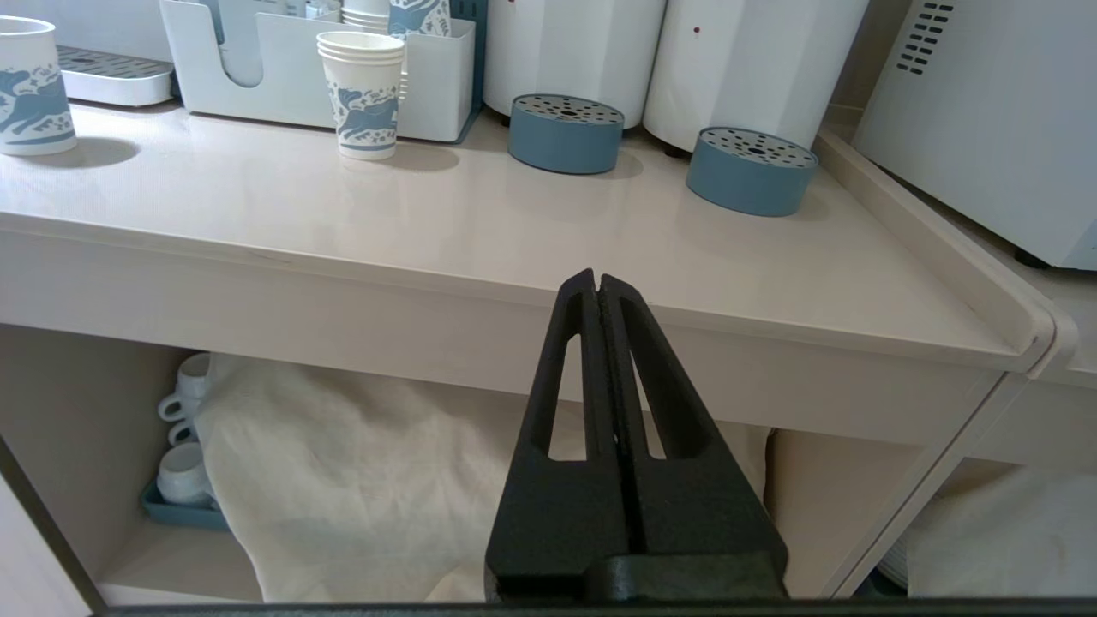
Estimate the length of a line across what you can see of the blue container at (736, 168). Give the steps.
Real size ≈ 11.3 cm
Edges: (692, 157), (807, 186)
Apparent size = sqrt((807 - 692)^2 + (186 - 157)^2) = 119 px
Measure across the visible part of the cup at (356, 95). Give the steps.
Real size ≈ 5.9 cm
Edges: (330, 95), (398, 95)
Apparent size = 398 - 330 = 68 px
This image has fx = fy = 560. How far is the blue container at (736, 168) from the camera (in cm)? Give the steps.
Distance = focal length * real size / apparent size = 560 * 11.3 / 119 = 53.2 cm
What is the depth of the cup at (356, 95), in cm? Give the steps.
Distance = focal length * real size / apparent size = 560 * 5.9 / 68 = 48.6 cm
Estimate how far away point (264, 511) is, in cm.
66.8
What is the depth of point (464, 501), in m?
0.659
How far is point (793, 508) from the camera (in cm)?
66.2
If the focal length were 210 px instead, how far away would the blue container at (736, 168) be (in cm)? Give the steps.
Distance = focal length * real size / apparent size = 210 * 11.3 / 119 = 19.9 cm
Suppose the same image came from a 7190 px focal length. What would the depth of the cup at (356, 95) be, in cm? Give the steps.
Distance = focal length * real size / apparent size = 7190 * 5.9 / 68 = 623.8 cm
